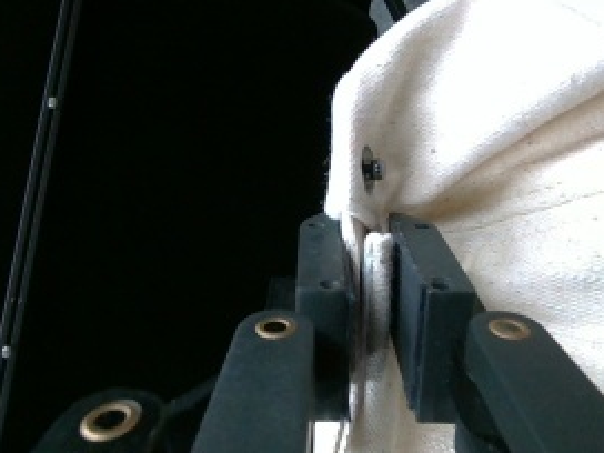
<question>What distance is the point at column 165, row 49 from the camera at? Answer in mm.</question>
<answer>around 1126 mm</answer>
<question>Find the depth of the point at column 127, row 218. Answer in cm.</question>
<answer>around 110.0 cm</answer>
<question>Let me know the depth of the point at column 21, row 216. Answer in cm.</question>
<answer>around 100.2 cm</answer>
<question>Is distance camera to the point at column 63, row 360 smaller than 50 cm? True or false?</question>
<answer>false</answer>
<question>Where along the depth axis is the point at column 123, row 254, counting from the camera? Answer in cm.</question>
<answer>around 109.7 cm</answer>
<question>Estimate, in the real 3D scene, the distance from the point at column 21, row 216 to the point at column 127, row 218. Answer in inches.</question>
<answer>around 8.1 in</answer>
